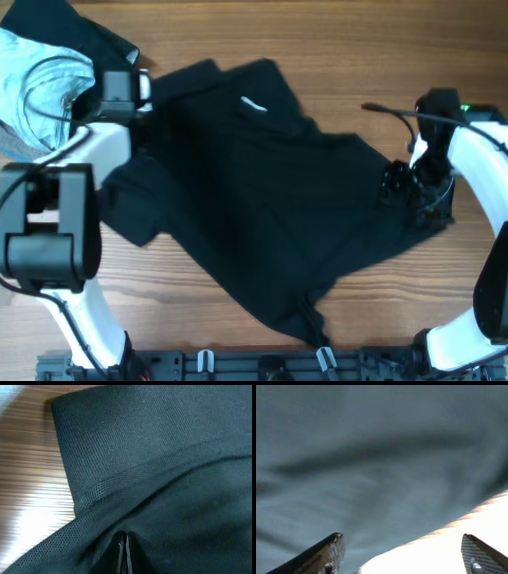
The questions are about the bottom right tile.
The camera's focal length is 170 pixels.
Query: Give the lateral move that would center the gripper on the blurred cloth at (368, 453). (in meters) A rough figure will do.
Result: Left 0.03 m.
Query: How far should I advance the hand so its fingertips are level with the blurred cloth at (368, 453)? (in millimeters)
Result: Roughly 59 mm.
